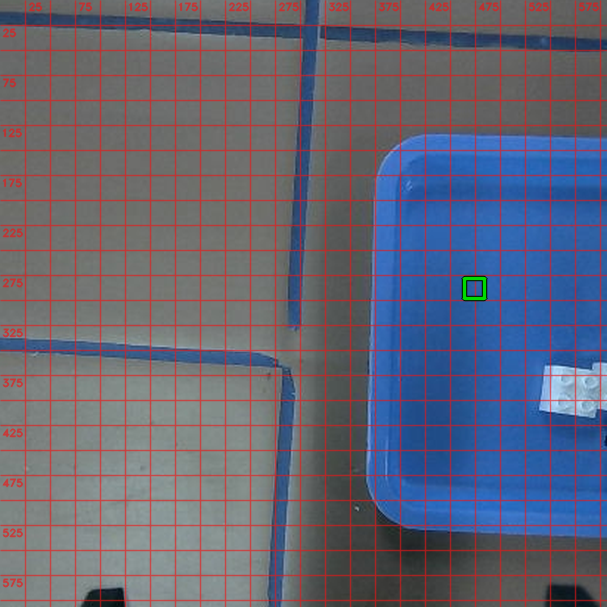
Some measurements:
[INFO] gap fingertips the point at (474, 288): 365 mm.
